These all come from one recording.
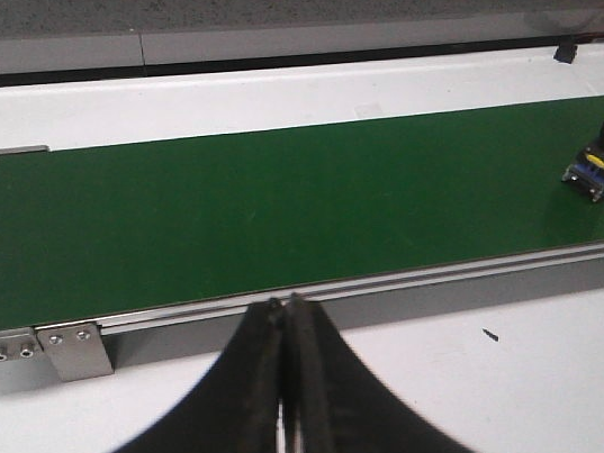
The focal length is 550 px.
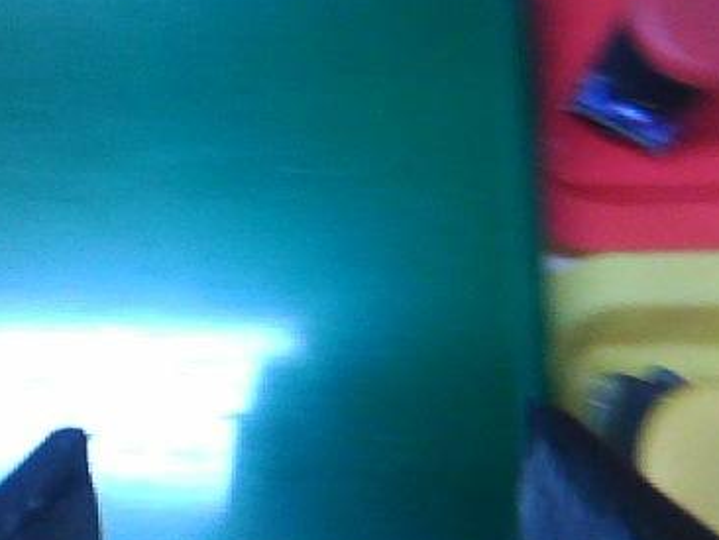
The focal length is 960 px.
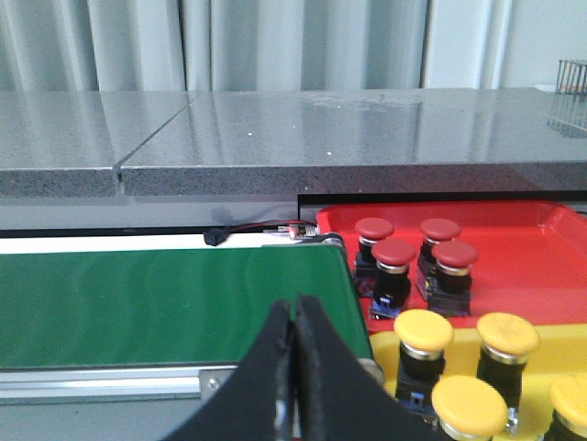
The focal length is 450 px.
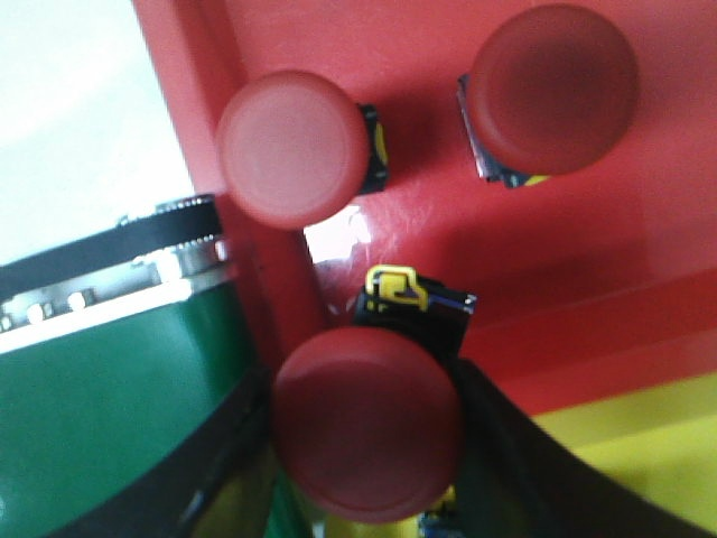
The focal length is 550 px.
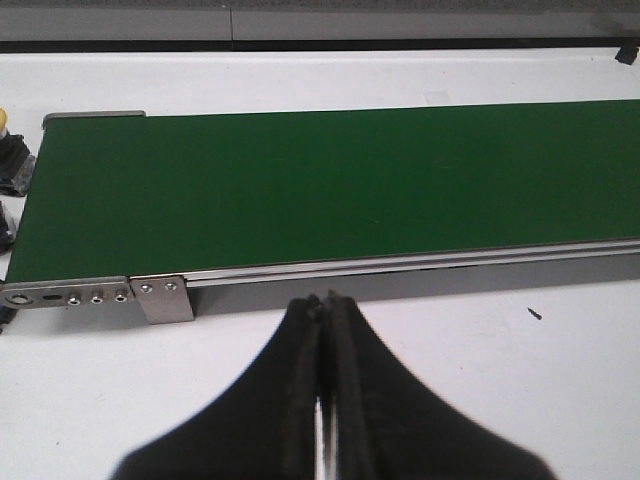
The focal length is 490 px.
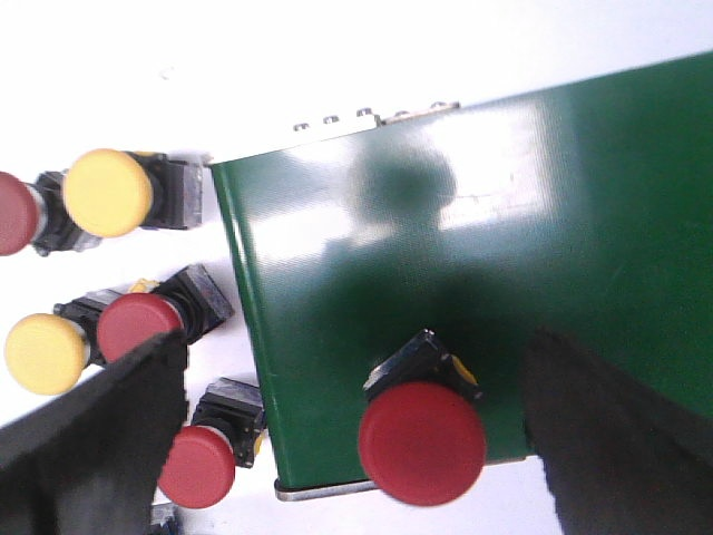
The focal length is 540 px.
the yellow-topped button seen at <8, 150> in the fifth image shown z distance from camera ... 40.4 cm
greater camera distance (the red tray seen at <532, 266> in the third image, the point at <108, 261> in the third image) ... the red tray seen at <532, 266> in the third image
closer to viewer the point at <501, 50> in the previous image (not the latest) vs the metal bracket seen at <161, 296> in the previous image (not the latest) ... the metal bracket seen at <161, 296> in the previous image (not the latest)
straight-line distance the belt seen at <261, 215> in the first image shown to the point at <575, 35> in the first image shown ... 51.5 cm
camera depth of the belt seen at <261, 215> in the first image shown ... 38.4 cm
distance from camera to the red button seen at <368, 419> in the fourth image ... 9.8 cm
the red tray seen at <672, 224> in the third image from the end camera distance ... 19.8 cm
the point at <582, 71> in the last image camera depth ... 26.8 cm
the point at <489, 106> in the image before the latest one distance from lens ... 44.2 cm
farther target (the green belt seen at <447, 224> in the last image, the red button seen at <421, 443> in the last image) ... the green belt
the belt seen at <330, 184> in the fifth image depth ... 37.7 cm
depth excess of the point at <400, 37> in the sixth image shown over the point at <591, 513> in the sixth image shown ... 19.6 cm
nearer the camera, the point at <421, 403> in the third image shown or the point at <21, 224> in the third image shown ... the point at <421, 403> in the third image shown
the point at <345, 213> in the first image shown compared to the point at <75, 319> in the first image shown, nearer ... the point at <75, 319> in the first image shown
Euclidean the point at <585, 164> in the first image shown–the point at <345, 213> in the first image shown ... 17.6 cm
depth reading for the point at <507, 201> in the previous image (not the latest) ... 38.0 cm
